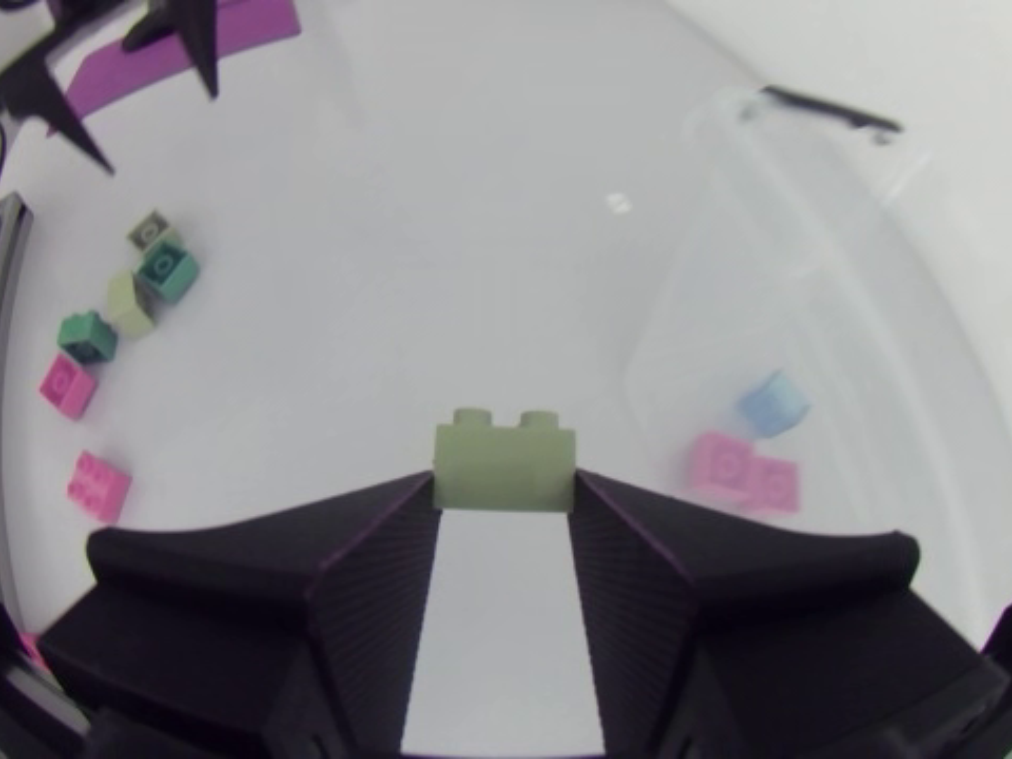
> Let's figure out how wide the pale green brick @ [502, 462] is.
0.018 metres.
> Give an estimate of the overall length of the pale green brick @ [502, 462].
0.030 metres.
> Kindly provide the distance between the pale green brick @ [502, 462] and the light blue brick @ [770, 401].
0.101 metres.
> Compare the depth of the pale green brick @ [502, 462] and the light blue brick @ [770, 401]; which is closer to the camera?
The pale green brick.
